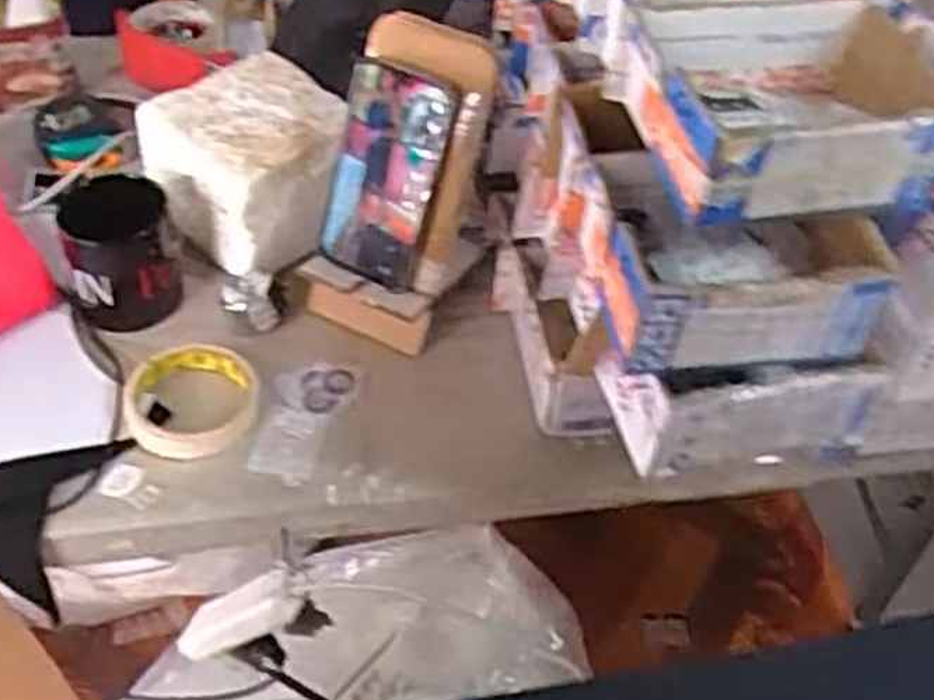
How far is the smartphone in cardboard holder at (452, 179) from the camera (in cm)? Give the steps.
Edge pixels: (461, 30), (370, 341)
Actual span ≈ 24.3 cm
Span in pixels = √((461 - 370)² + (341 - 30)²) = 324 px
Focal length ≈ 1020 px
Depth = focal length × actual span / span in pixels = 1020 × 24.3 / 324 = 76.5 cm
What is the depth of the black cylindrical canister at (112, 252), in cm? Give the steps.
Edge pixels: (101, 175), (135, 331)
Actual span ≈ 12.3 cm
Span in pixels = √((135 - 101)² + (331 - 175)²) = 160 px
Depth = focal length × actual span / span in pixels = 1020 × 12.3 / 160 = 78.4 cm
